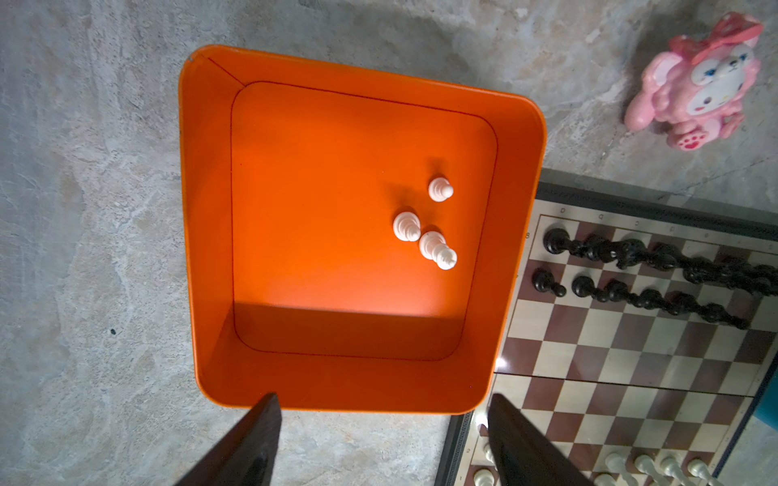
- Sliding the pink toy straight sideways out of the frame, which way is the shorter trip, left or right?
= right
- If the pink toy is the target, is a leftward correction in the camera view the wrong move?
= yes
